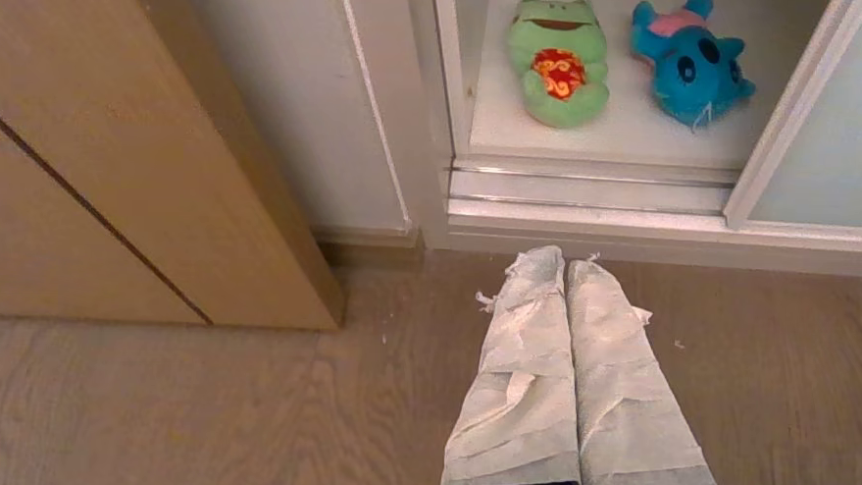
> From the camera's viewpoint, on which side of the green plush frog is the teal-blue plush animal not located: right or left?
left
> Rotate the picture 90 degrees clockwise. Does the teal-blue plush animal end up above or below the green plush frog?
below
